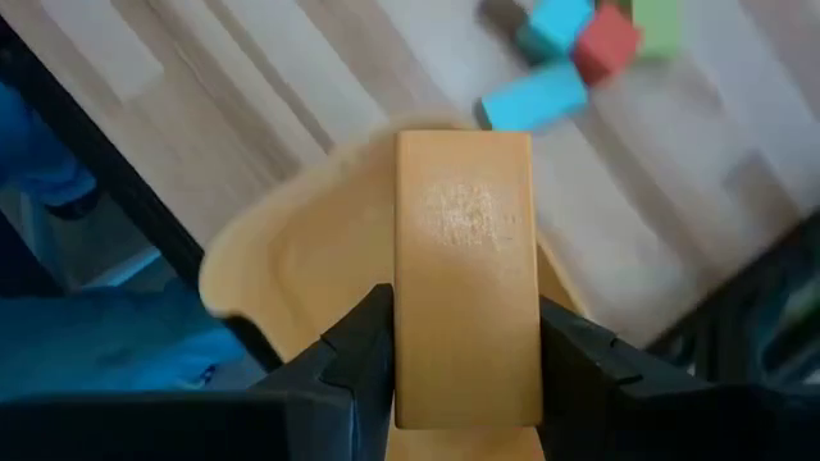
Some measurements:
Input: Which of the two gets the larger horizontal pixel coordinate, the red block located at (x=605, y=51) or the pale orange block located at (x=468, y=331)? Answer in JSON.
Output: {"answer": "the red block"}
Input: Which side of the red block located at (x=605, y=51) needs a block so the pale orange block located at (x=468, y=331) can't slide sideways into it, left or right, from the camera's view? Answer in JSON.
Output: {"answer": "left"}
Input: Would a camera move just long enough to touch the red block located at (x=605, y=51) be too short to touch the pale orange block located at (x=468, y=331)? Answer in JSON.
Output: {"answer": "no"}
